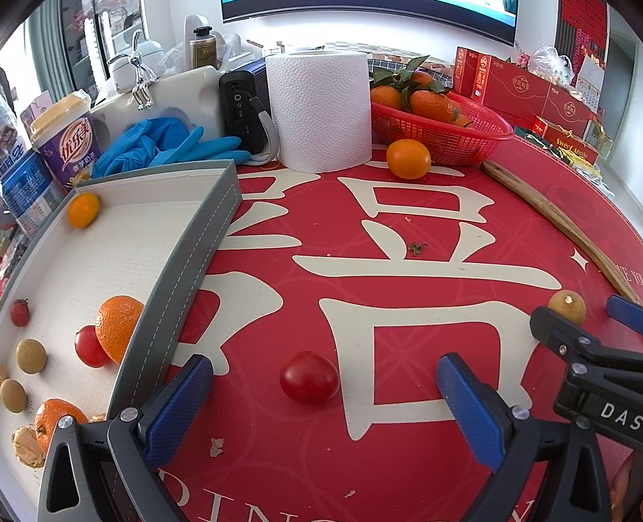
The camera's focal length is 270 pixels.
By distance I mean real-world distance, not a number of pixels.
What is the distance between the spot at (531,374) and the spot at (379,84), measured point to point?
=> 10.3 inches.
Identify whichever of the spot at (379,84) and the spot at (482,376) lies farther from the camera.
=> The spot at (379,84).
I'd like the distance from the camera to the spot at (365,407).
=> 3.9 inches.
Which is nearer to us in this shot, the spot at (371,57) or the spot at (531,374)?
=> The spot at (531,374).
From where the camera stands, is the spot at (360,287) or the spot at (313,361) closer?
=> The spot at (313,361).
